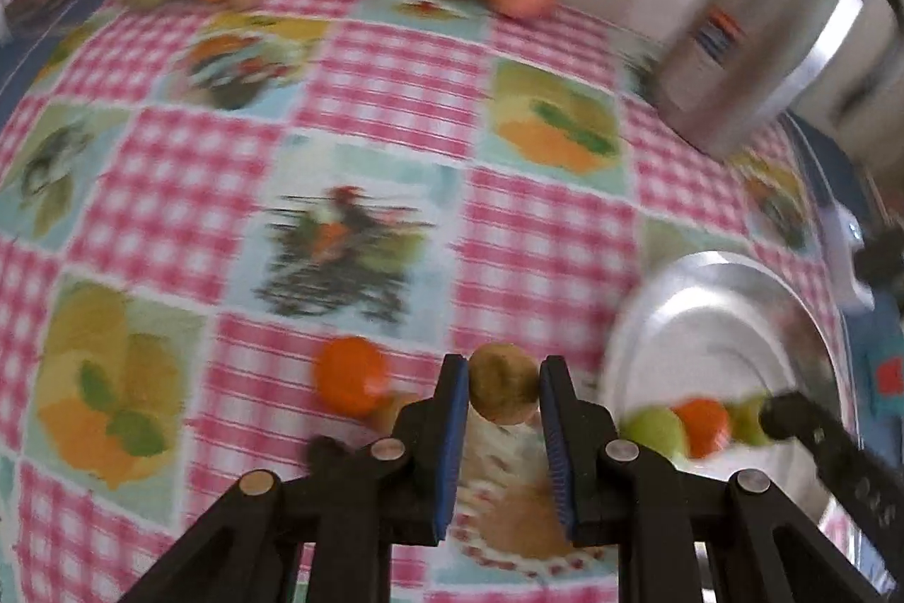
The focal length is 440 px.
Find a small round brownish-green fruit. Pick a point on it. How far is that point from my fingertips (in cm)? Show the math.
Where the fingertips would meet: at (498, 366), depth ≈ 13.1 cm
Small round brownish-green fruit: at (501, 381), depth ≈ 12.5 cm
Ahead = object depth − fingertip depth = 12.5 − 13.1 = -0.6 cm
Right of the fingertips ≈ 0.1 cm
Down from the fingertips ≈ 0.3 cm
Total distance = √(ahead² + right² + down²) = √((-0.6)² + 0.1² + 0.3²) = 0.7 cm
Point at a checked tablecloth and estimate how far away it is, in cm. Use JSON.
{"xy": [392, 73], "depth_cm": 29.0}
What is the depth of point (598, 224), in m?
0.287
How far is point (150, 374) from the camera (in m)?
0.164
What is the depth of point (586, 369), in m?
0.239
